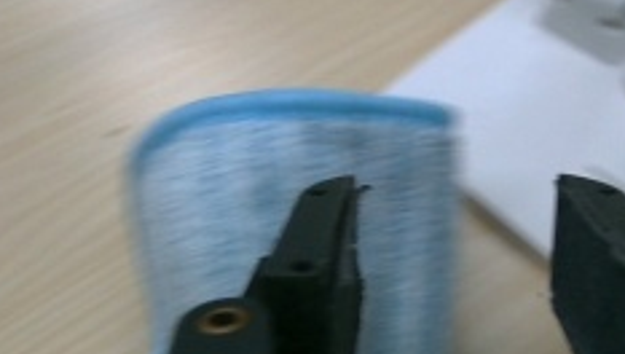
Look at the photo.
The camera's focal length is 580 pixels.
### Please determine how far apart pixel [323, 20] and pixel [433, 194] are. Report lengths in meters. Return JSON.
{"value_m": 0.177}

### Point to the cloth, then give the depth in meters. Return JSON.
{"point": [245, 178], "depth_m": 0.168}

